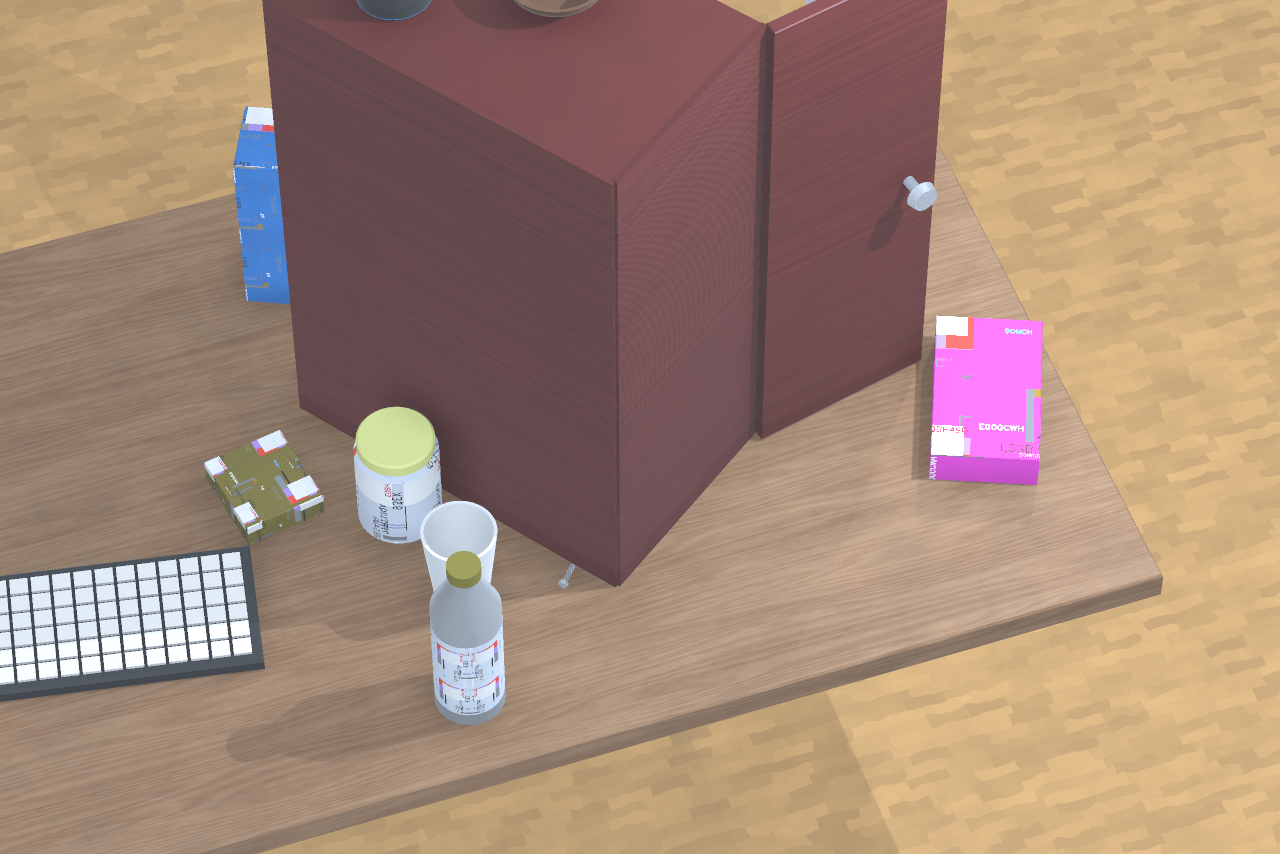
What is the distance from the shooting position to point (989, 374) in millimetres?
4284

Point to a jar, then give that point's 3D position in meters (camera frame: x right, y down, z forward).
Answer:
[396, 473], at (-0.215, 0.041, 4.129)

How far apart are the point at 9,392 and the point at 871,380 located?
2.611 ft

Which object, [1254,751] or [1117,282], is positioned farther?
[1117,282]

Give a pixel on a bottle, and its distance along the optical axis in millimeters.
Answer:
[467, 643], 3994 millimeters

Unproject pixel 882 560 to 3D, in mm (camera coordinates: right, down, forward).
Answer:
(218, 120, 4200)

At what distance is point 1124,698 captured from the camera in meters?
4.916

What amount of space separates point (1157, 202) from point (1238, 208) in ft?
0.303

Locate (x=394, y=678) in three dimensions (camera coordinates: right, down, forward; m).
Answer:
(-0.216, 0.221, 4.120)

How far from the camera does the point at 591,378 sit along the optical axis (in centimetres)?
397.0

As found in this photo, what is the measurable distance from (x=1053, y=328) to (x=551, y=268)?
1.440 m

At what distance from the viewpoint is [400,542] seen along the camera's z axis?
420.4cm

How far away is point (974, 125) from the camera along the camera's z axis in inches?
213.30

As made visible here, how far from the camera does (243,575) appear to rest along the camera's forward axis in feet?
13.691

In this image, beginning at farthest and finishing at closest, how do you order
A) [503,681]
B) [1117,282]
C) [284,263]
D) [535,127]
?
[1117,282]
[284,263]
[503,681]
[535,127]

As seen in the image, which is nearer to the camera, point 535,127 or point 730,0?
point 535,127

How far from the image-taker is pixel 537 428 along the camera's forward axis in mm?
4079

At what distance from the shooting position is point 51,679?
161.53 inches

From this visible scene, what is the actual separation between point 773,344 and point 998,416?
228 millimetres
